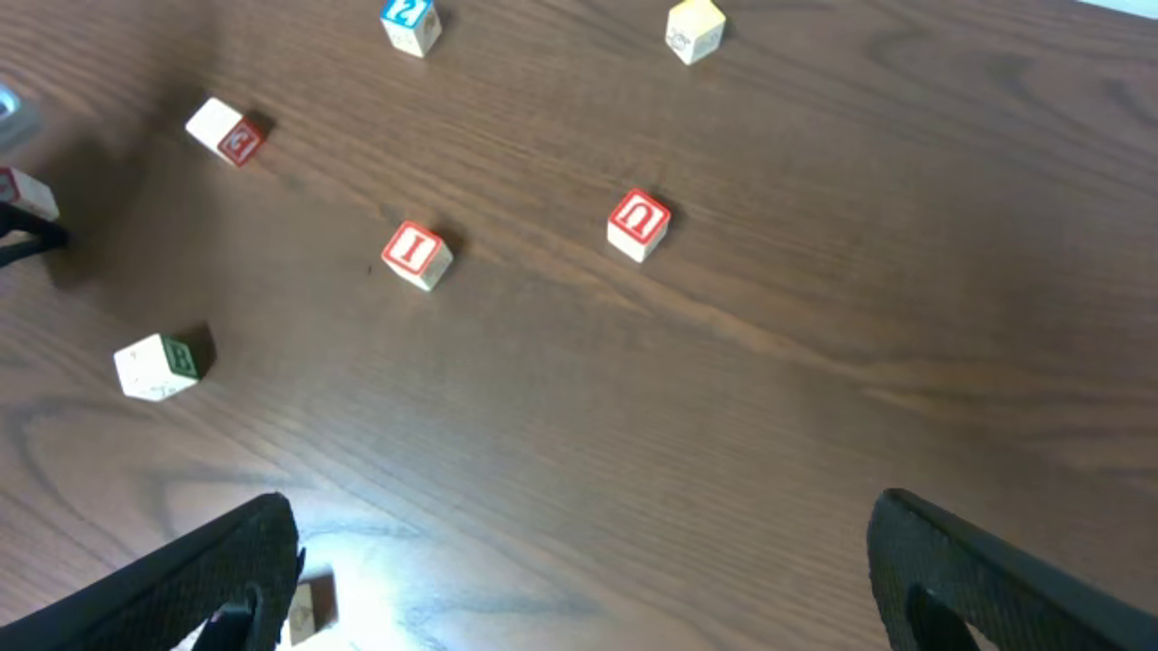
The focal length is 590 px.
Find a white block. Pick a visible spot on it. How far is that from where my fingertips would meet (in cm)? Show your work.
Where the fingertips would meet: at (572, 537), depth ≈ 9.5 cm
White block: at (154, 362), depth ≈ 36.5 cm
Ahead = object depth - fingertip depth = 36.5 - 9.5 = 27.0 cm
Right of the fingertips ≈ -26.2 cm
Down from the fingertips ≈ -1.0 cm
Distance = sqrt(ahead^2 + right^2 + down^2) = sqrt(27.0^2 + (-26.2)^2 + (-1.0)^2) = 37.6 cm
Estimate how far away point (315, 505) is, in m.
0.37
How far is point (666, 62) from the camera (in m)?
0.44
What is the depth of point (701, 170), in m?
0.42
